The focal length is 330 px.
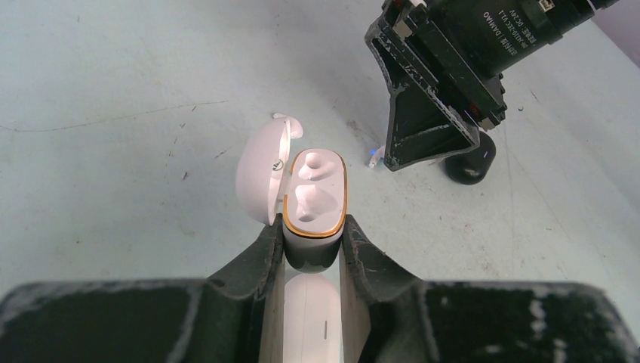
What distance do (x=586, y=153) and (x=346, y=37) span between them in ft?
1.06

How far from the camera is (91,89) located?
9.54 inches

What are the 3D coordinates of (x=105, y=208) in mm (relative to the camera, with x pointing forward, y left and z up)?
(206, 139, -17)

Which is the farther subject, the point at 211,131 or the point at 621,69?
the point at 621,69

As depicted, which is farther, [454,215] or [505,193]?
[505,193]

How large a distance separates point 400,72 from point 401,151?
0.07m

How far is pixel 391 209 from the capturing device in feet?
0.88

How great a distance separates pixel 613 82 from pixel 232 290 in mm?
671

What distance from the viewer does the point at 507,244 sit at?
0.943 ft

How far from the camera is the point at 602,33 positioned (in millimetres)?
589

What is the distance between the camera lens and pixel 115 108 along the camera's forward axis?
241mm

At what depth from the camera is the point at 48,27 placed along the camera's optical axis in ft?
0.84

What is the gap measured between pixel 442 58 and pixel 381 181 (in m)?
0.12

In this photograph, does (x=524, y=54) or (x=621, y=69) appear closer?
(x=524, y=54)

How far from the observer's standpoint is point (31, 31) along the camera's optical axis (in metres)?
0.25

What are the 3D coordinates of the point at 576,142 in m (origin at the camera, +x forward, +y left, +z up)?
(0.398, -0.316, 0.049)

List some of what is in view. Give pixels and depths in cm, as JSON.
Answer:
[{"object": "open white charging case", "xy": [315, 198], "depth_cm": 12.0}]

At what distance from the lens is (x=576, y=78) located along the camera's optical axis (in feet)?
1.57
